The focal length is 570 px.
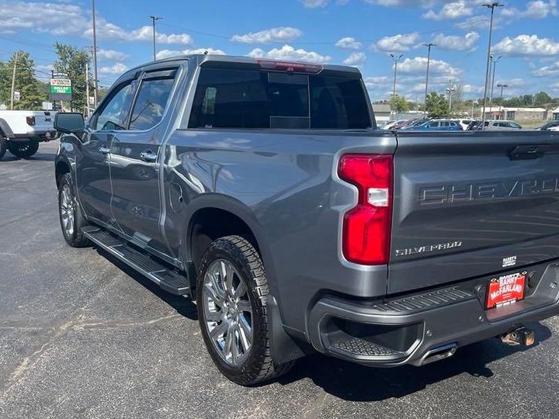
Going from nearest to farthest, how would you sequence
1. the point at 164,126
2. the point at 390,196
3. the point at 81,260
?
1. the point at 390,196
2. the point at 164,126
3. the point at 81,260

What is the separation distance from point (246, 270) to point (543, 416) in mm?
1873

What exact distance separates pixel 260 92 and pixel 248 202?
1664 millimetres

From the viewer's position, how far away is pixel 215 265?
3.59 metres

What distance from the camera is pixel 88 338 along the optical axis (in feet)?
14.0

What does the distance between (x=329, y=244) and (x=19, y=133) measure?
1697 cm

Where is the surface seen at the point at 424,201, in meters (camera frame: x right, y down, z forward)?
(0.66, -0.04, 2.60)

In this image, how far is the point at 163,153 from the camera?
4.13 m

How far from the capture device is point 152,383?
140 inches

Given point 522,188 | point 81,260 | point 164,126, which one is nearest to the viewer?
point 522,188

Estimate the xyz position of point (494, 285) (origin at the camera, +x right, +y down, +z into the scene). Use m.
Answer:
(1.16, 0.41, 3.05)

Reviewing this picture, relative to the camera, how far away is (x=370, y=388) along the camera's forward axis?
11.5ft

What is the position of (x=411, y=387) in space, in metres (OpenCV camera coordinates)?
(0.82, 1.11, 3.52)

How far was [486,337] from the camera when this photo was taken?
2.93 metres

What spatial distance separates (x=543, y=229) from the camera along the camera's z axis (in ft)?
10.5

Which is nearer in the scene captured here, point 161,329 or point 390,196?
point 390,196

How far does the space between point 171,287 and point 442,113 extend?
76372 mm

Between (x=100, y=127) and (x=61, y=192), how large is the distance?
5.67 feet

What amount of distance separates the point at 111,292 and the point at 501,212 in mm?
3672

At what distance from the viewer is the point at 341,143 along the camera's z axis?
2.61 m

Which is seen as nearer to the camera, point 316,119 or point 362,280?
point 362,280

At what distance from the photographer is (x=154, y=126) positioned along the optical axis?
14.5 ft

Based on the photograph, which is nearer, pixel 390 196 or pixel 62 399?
pixel 390 196
